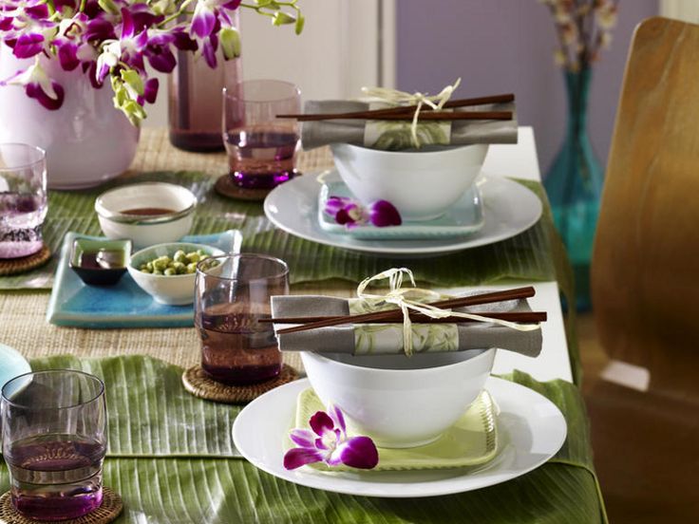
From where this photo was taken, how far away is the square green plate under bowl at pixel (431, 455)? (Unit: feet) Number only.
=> 4.7
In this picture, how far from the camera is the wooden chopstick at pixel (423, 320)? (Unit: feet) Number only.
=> 4.7
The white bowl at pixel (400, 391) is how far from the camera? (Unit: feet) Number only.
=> 4.6
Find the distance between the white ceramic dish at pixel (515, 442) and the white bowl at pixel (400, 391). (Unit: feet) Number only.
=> 0.4
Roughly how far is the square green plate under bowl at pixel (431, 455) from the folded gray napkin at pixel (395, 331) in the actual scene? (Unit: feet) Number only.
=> 0.3
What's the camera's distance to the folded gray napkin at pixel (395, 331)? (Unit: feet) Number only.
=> 4.7
